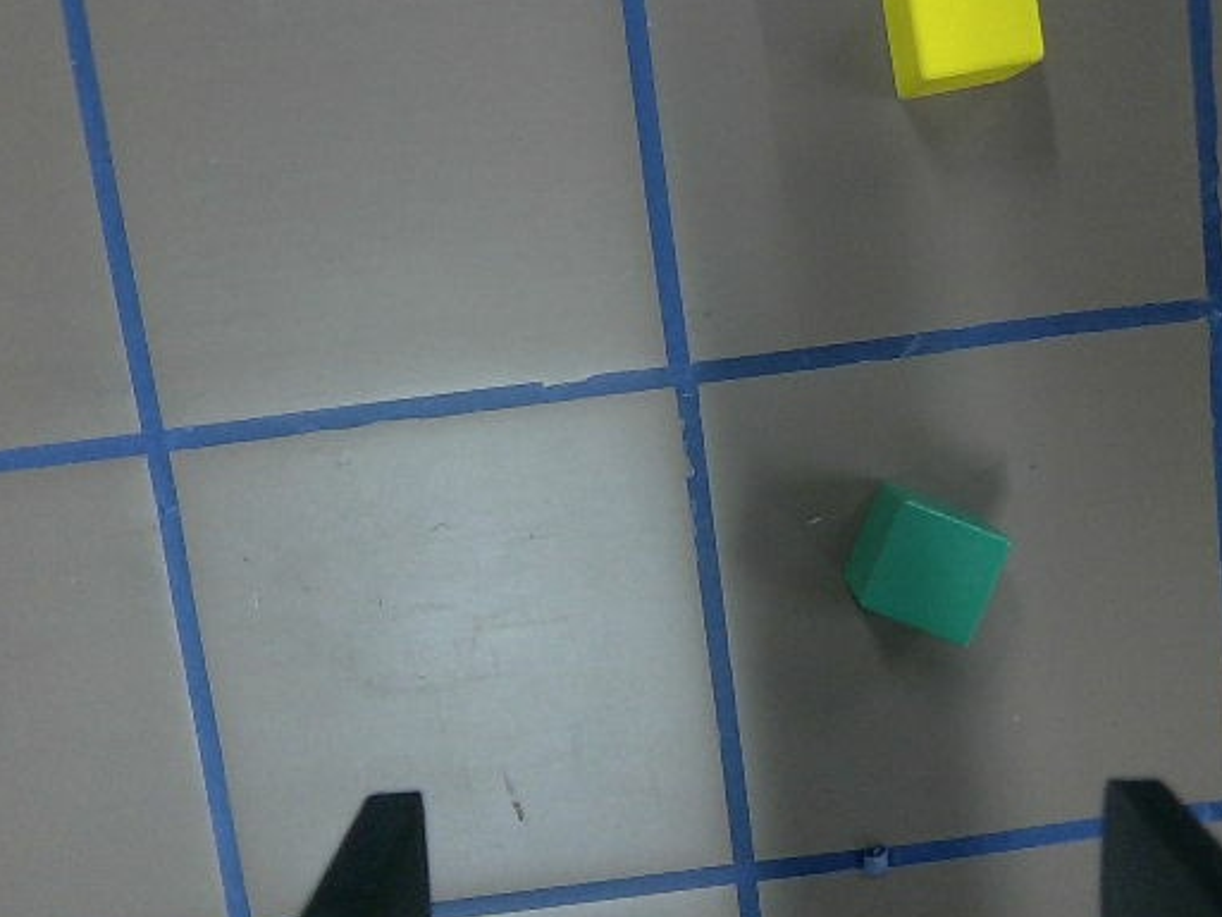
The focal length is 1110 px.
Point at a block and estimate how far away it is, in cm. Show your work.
Pixel: (963, 8)
Endpoints: (888, 28), (1035, 1)
Size in the image = √((1035 − 888)² + (28 − 1)²) = 149 px
Real size ≈ 5.8 cm
Depth = focal length × real size / size in the image = 1110 × 5.8 / 149 = 43.2 cm
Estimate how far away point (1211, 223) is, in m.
0.491
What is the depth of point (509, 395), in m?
0.496
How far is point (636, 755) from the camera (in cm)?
51.6
